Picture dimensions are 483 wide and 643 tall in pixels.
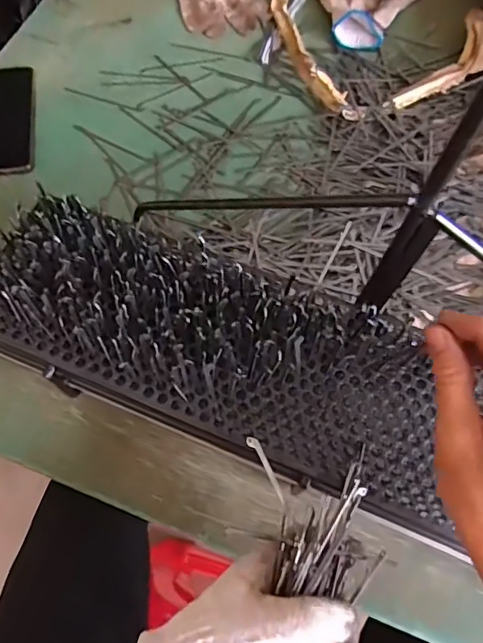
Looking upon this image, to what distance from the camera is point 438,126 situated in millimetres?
615

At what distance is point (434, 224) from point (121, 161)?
405 mm

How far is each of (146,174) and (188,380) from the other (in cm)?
29.6

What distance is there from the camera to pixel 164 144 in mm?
598

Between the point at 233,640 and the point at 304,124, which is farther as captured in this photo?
the point at 304,124

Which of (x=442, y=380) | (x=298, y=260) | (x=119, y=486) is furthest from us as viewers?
(x=298, y=260)

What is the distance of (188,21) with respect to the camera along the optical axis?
2.246 ft

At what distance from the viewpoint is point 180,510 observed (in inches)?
17.22

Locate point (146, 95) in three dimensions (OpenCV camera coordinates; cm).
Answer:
(-12.1, -28.7, 63.7)

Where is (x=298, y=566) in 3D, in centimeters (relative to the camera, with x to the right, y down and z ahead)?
(3.4, 14.5, 30.9)

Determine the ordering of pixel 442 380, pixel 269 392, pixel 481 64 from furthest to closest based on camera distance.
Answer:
pixel 481 64 > pixel 269 392 > pixel 442 380

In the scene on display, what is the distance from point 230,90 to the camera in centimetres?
63.9

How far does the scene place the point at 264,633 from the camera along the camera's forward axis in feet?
0.92

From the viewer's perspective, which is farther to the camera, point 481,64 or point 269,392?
point 481,64

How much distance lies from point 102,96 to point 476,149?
458 mm

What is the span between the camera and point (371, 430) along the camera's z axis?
0.39 meters

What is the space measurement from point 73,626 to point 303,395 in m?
0.33

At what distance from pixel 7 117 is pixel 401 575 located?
2.087 feet

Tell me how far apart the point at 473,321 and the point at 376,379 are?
0.441 feet

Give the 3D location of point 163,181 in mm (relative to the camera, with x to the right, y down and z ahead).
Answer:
(-91, -162, 583)

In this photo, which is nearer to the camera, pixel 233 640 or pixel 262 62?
pixel 233 640

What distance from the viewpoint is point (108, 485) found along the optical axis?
1.427ft

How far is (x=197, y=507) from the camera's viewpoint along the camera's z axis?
0.44 metres
